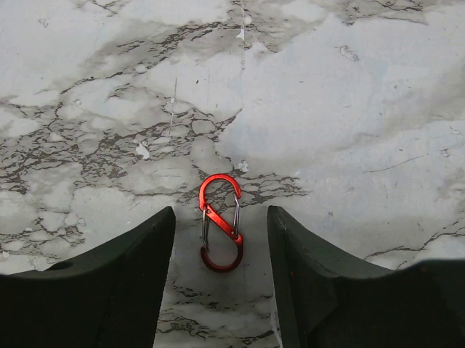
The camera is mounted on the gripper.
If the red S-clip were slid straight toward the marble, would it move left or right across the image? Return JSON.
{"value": "right"}
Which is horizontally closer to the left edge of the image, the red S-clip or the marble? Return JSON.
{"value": "the red S-clip"}
